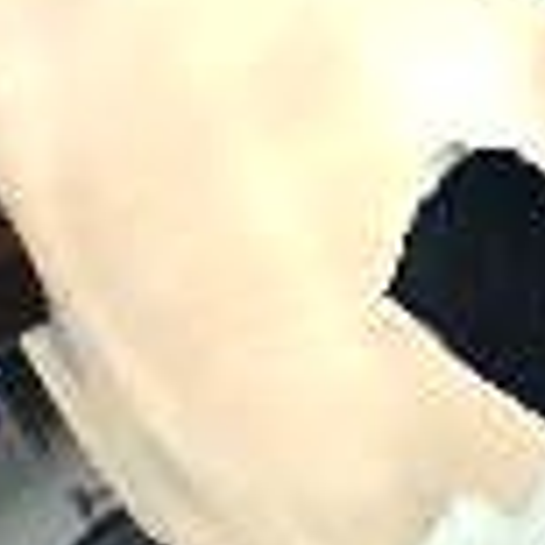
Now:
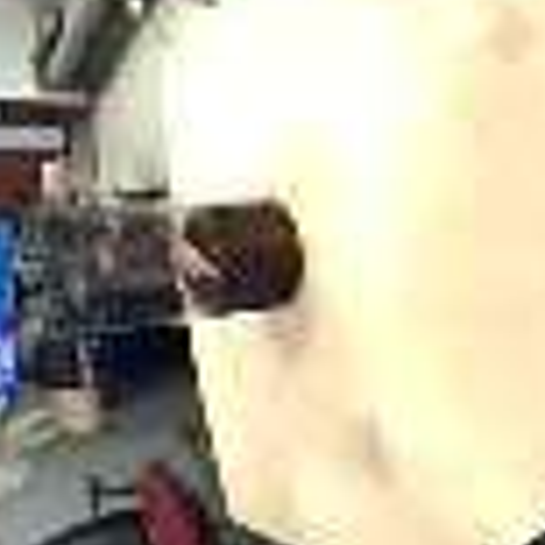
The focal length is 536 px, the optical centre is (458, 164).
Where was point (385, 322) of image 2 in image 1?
[102, 335]
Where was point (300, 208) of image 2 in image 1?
[6, 205]
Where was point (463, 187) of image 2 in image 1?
[72, 145]
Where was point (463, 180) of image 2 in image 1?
[68, 135]
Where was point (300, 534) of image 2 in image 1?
out of view
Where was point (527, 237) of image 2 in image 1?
[140, 208]
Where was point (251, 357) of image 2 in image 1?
[61, 376]
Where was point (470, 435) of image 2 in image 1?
[226, 472]
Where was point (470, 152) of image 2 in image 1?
[59, 90]
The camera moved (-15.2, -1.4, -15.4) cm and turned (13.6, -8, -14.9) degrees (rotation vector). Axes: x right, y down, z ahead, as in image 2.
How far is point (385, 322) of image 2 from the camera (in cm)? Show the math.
In image 1: (102, 335)
Lens distortion: too large to triangulate
Depth ≈ 45.0 cm
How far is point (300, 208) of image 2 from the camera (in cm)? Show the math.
In image 1: (6, 205)
Lens distortion: too large to triangulate
Depth ≈ 53.6 cm
